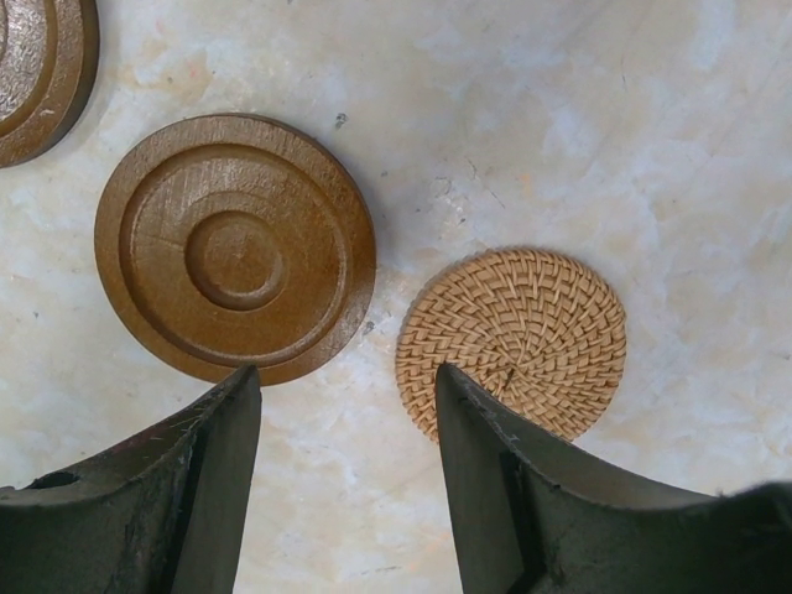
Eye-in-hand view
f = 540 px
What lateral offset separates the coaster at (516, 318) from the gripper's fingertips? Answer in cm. 6.8 centimeters right
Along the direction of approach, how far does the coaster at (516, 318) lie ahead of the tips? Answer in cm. 5.6 centimeters
